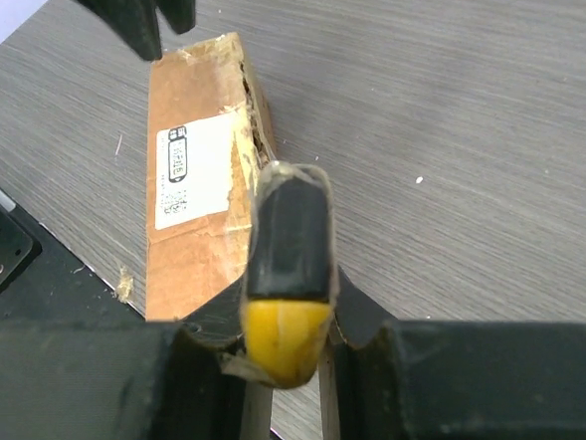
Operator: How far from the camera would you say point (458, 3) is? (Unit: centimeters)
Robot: 33.8
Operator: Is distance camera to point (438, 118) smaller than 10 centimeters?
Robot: no
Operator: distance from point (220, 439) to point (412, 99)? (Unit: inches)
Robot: 11.8
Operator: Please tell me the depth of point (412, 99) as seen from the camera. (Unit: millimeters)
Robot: 308
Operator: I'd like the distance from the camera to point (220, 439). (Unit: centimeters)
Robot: 5.8
